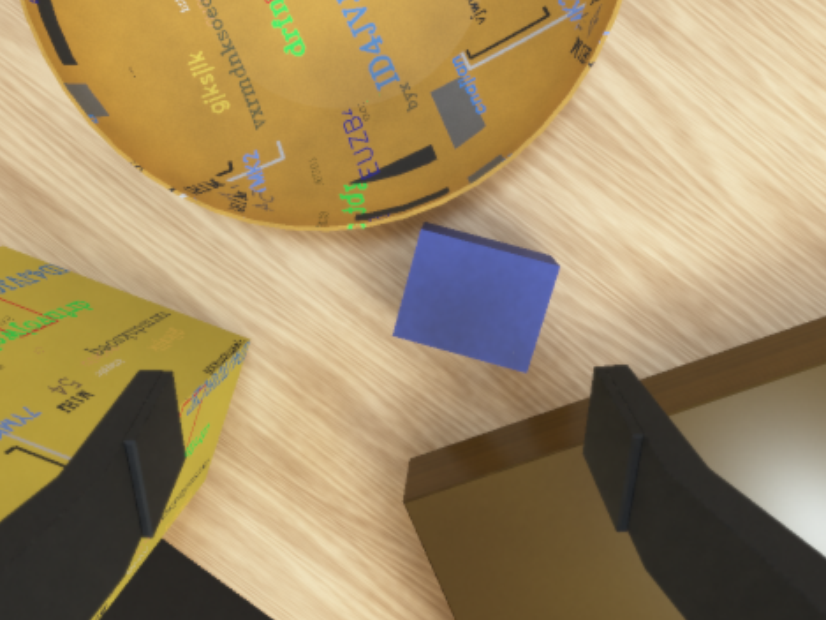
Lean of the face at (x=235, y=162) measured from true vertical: 44°
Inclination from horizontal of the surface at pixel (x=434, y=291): 0°
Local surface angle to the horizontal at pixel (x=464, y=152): 51°
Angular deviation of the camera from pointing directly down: 14°
